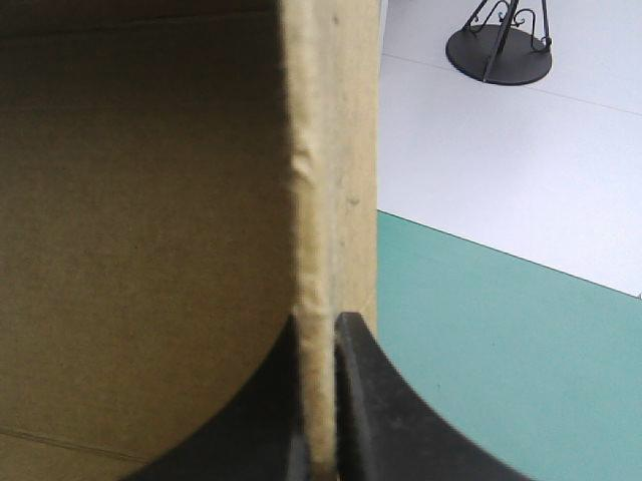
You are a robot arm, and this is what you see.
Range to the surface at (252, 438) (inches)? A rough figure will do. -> Its depth is about 3 inches.
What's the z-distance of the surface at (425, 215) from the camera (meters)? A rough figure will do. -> Looks like 1.81 meters.
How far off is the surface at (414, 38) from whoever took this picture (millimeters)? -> 2581 millimeters from the camera.
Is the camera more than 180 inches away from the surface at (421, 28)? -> no
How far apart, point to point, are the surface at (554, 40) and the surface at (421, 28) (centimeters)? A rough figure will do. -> Around 67 centimeters, point to point.
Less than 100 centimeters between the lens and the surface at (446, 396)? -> yes
